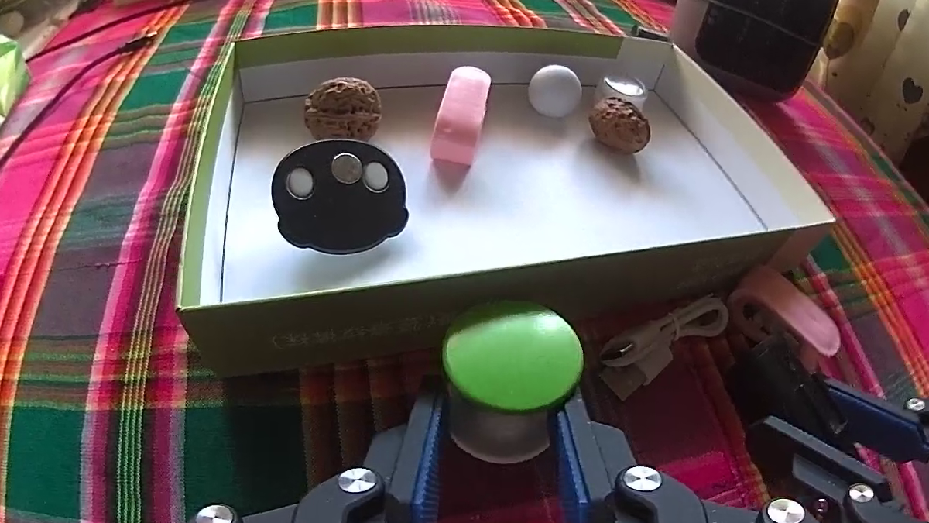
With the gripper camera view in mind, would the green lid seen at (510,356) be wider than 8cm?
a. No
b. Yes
a
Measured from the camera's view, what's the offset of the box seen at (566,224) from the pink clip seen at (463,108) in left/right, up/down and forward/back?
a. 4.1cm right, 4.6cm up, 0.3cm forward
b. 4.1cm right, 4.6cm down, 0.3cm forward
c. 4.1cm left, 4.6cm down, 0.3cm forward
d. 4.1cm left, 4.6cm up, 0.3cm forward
b
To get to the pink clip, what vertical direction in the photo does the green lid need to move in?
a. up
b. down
a
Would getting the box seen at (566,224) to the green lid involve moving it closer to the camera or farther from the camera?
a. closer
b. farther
a
